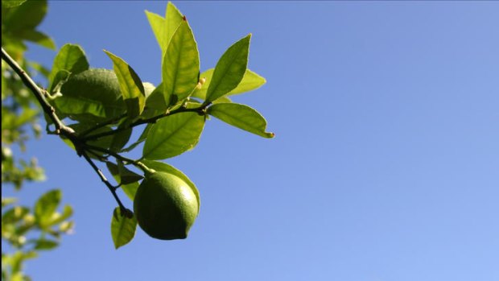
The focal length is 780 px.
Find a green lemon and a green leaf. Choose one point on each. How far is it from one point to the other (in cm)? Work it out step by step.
Green lemon: at (165, 206), depth ≈ 63.9 cm
Green leaf: at (180, 65), depth ≈ 64.8 cm
Offset in the image plane ≈ 11.7 cm
Depth offset = 64.8 − 63.9 = 0.9 cm
Total distance = √(offset in the image plane² + depth offset²) = √(11.7² + 0.9²) = 11.7 cm
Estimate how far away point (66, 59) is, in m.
0.727
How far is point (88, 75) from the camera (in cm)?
71.0
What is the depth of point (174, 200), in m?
0.641
